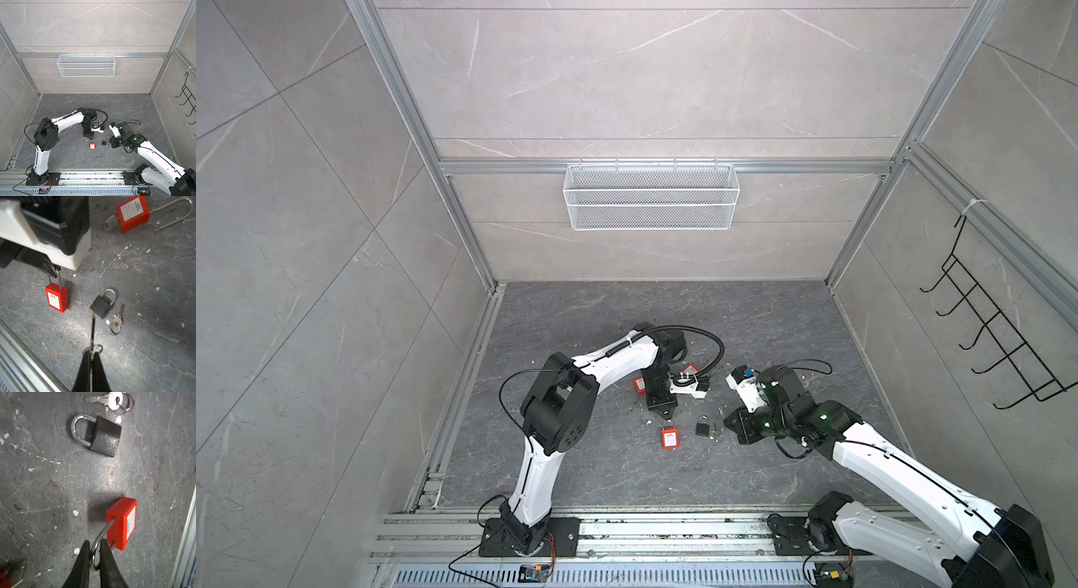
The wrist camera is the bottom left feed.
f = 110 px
Query: Does aligning the hand with the red padlock located at [123, 522] involve moving right? Reply YES or NO.
Result: YES
Query: would 0.009 m of forward travel leave the gripper short of the red padlock located at [123, 522]
Reply YES or NO.
Result: YES
